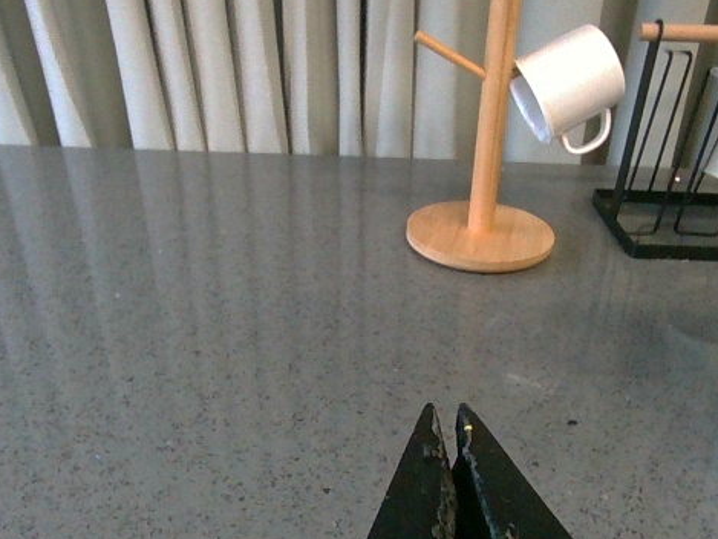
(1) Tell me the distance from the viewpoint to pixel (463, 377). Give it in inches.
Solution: 14.3 inches
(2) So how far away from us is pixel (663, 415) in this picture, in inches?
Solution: 13.1 inches
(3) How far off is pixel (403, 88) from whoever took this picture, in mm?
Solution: 691 millimeters
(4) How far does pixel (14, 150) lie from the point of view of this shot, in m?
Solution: 0.726 meters
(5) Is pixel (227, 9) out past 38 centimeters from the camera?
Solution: yes
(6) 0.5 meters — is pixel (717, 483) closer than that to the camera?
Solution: yes
